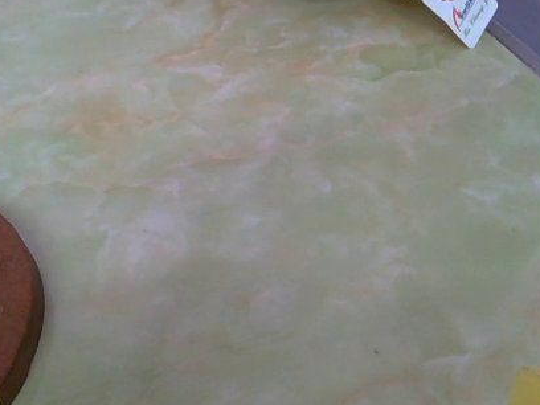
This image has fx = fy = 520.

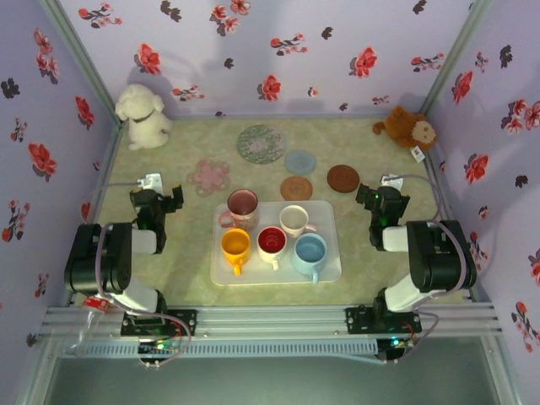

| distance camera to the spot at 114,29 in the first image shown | 27.9 cm |
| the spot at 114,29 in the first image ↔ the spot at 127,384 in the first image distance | 20.0 cm |
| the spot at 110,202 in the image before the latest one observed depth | 20.2 cm |
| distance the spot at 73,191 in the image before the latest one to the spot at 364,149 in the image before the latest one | 12.3 cm |
